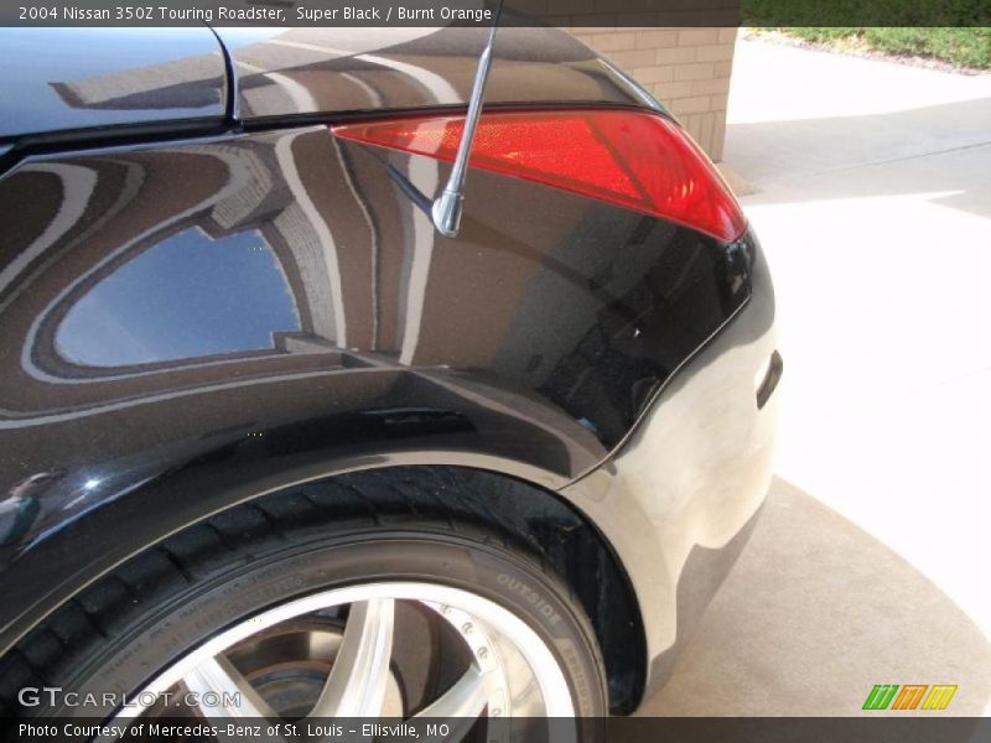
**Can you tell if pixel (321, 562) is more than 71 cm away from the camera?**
Yes

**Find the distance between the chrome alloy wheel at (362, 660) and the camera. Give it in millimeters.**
Roughly 1776 mm

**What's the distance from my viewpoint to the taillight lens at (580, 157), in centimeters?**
Roughly 178.0 cm

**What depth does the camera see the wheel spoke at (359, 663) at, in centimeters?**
Roughly 177.8 cm

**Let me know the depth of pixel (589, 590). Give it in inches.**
Roughly 74.1 in

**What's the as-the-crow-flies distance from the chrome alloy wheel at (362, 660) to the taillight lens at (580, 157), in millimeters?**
Roughly 581 mm

